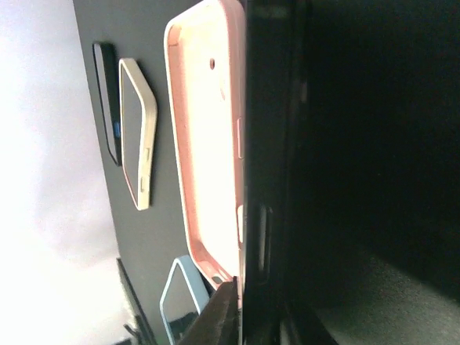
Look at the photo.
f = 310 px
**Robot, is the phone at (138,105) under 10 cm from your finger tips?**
No

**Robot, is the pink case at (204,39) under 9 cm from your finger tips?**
No

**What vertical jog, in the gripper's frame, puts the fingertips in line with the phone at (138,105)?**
Up by 2.4 cm

